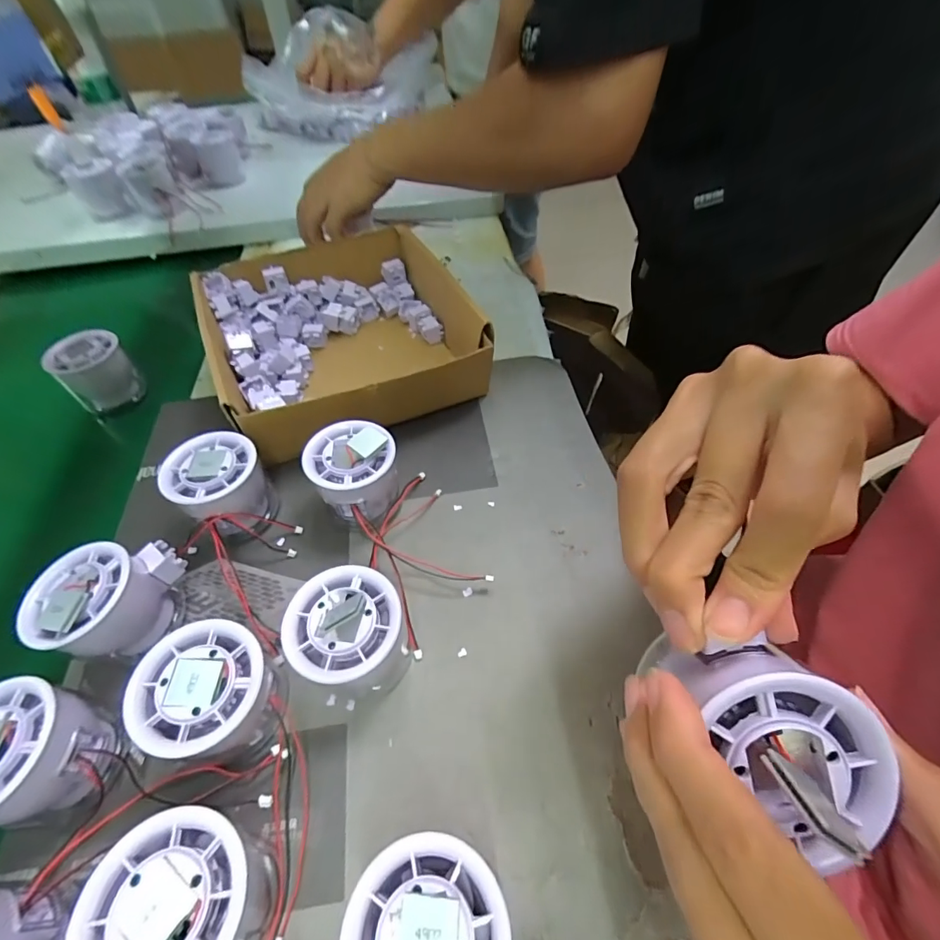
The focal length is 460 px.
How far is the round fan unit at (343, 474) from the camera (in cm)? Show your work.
Endpoints: (350, 420), (350, 524)
Physical size: about 7.0 cm
Size in pixels = 524 - 420 = 104 px
Depth = focal length * physical size / size in pixels = 460 * 7.0 / 104 = 31.0 cm
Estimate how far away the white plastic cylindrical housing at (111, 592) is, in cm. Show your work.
Endpoints: (17, 610), (176, 609)
Physical size: about 9.1 cm
Size in pixels = sqrt((176 - 17)^2 + (610 - 609)^2) = 159 px
Depth = focal length * physical size / size in pixels = 460 * 9.1 / 159 = 26.3 cm
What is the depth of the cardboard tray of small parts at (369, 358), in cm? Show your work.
Endpoints: (216, 395), (487, 318)
Physical size: about 24.7 cm
Size in pixels = sqrt((487 - 216)^2 + (395 - 318)^2) = 282 px
Depth = focal length * physical size / size in pixels = 460 * 24.7 / 282 = 40.3 cm
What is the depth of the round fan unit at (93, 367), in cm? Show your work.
Endpoints: (69, 335), (117, 409)
Physical size: about 8.0 cm
Size in pixels = sqrt((117 - 69)^2 + (409 - 335)^2) = 88 px
Depth = focal length * physical size / size in pixels = 460 * 8.0 / 88 = 41.8 cm
